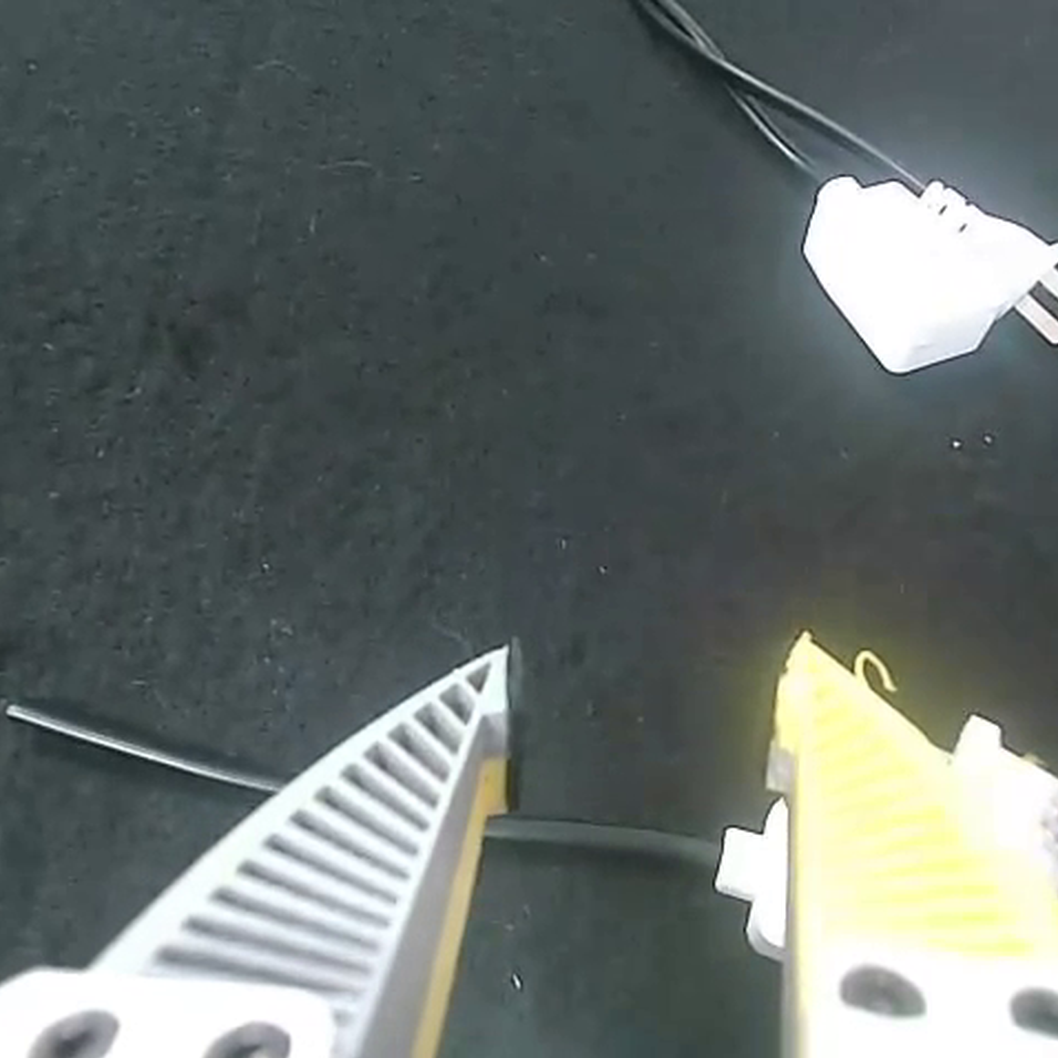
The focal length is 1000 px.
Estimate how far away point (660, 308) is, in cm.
25.6
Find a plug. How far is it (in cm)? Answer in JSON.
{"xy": [921, 271], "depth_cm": 24.6}
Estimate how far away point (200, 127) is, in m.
0.267
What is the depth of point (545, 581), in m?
0.213
